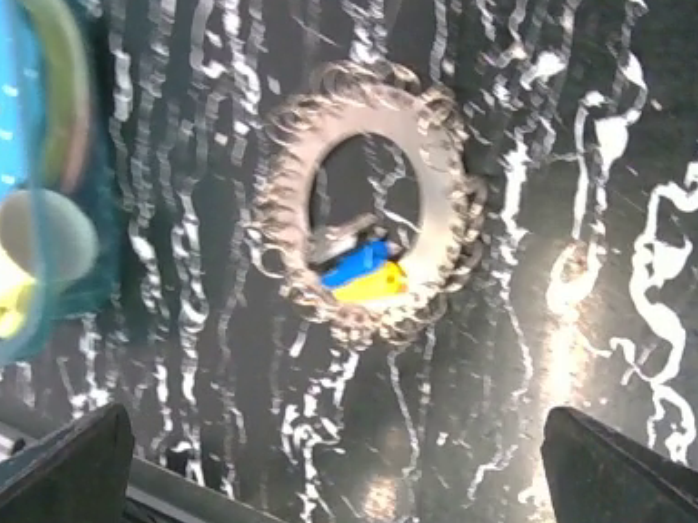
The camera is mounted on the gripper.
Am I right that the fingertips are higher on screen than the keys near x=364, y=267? no
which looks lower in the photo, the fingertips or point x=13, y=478 point x=13, y=478
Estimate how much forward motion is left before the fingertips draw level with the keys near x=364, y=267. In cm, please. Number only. 21
